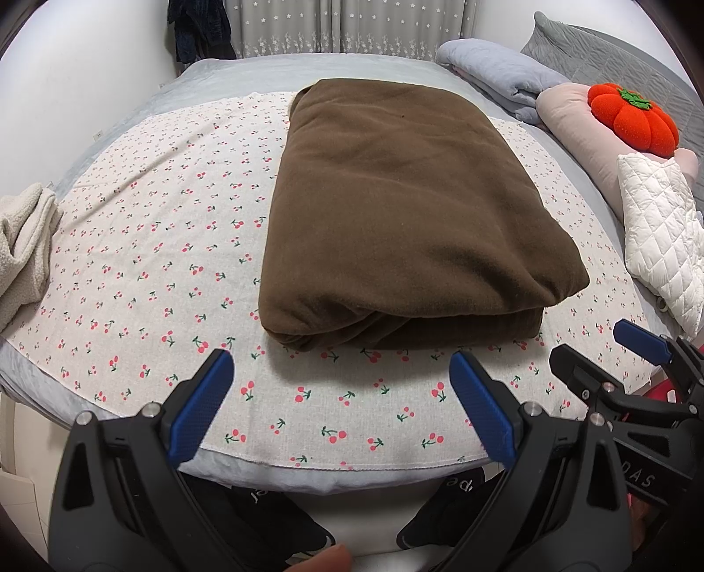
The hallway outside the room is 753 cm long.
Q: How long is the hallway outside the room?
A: 753 cm
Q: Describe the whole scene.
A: A folded brown cloth lies on a bed covered with a pale, cherry-print sheet. Pillows, a folded grey-blue quilt and a red pumpkin-shaped cushion are on the right, with a fuzzy beige cloth at the left edge and grey curtains at the back. Black gripper jaws with blue pads are in the foreground.
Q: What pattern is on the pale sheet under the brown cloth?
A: Small red cherries with green leaves
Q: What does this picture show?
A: It shows a folded brown cloth on a bed, seen from behind black gripper jaws with blue pads.
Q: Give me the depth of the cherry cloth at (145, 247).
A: about 11.4 in
